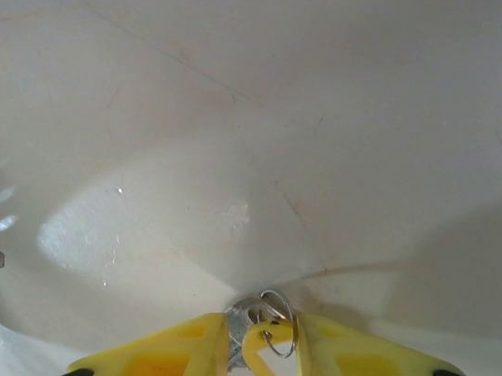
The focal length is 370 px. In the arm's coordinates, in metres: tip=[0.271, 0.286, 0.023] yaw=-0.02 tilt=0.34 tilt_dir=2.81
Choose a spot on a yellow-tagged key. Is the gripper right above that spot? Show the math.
Yellow-tagged key: at (246, 332)
Going straight down, the gripper lands at: (272, 310)
Error right in the image ≈ -0.008 m
Error up in the image ≈ -0.010 m
Image right, in the arm's axes = (cos(yaw), sin(yaw)) = (cos(-0.02), sin(-0.02)) = (1.000, -0.020)
Image up, in the arm's axes = (-sin(yaw), cos(yaw)) = (0.020, 1.000)
Move = error right * image right + error up * image up = -0.008 * (1.000, -0.020) + (-0.010) * (0.020, 1.000) = (-0.008, -0.010) m
Target = tip + move = (0.271, 0.286) + (-0.008, -0.010) = (0.263, 0.276) m
Distance to move = sqrt((-0.008)^2 + (-0.010)^2) = 0.013 m
Lined up (within 0.02 m)? 0.013 < 0.02, so yes
